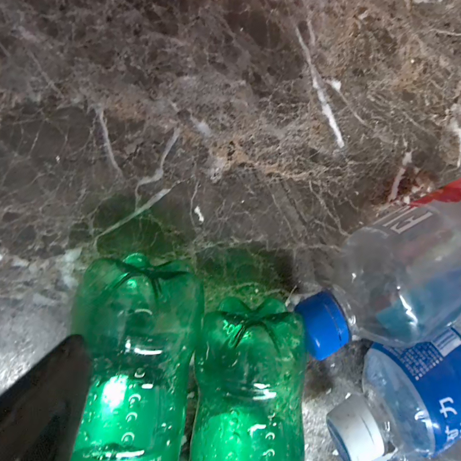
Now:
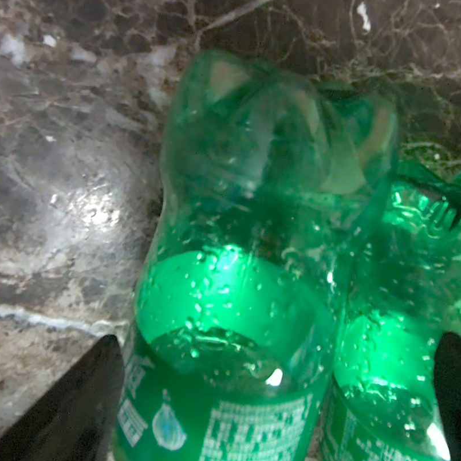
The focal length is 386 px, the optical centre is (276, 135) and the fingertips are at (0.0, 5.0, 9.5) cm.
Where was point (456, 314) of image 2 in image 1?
[241, 390]
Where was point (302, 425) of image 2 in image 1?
out of view
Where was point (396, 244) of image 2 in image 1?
[213, 353]
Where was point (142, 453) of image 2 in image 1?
out of view
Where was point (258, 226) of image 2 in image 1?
[123, 357]
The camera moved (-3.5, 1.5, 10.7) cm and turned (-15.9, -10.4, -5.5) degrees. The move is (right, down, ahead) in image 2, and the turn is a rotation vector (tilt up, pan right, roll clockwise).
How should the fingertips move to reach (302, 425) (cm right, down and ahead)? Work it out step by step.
Same point in image 1: out of view, so can't triangulate
Depth by eye ≈ 9.8 cm
Right of the camera ≈ 0.7 cm
Down from the camera ≈ 6.9 cm
From the fingertips = (right, down, depth) - fingertips = (0.7, 6.9, 9.8) - (0.0, 5.0, 9.5) = (0.7, 1.9, 0.3) cm
If I closed now, would that point be between the fingertips? maybe
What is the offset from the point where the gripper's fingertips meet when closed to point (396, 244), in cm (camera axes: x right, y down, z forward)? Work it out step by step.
Same point in image 1: (213, 353)
Lens distortion: small
Without the rotation = (213, 353) rotated by (15.9, 10.4, 5.5) degrees = (273, 223)
Shift in x = 273 - 396 = -123 px
Pixels from centre = 273 - 276 = -3 px
Depth = (focal length × move right - pixels from centre × move ahead) / shift = (386 × (-3.5) - (-3) × 10.7) / (-123) = (-1351 - (-32.1)) / (-123) = -1318.9 / (-123) = 10.7 cm
Right of the camera ≈ 3.3 cm
Down from the camera ≈ 2.8 cm
From the fingertips = (right, down, depth) - fingertips = (3.3, 2.8, 10.7) - (0.0, 5.0, 9.5) = (3.3, -2.2, 1.2) cm
If I closed now, would that point be between the fingertips? no
